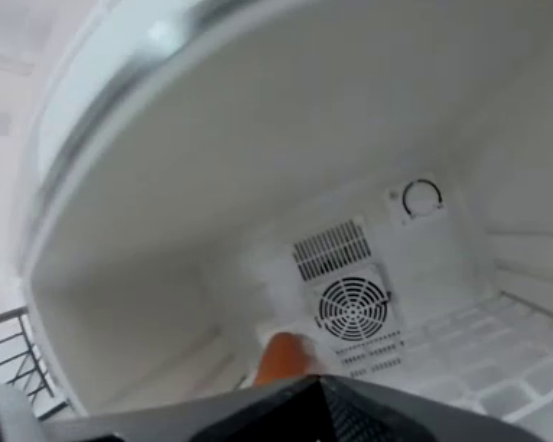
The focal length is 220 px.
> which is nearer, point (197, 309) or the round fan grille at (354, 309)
round fan grille at (354, 309)
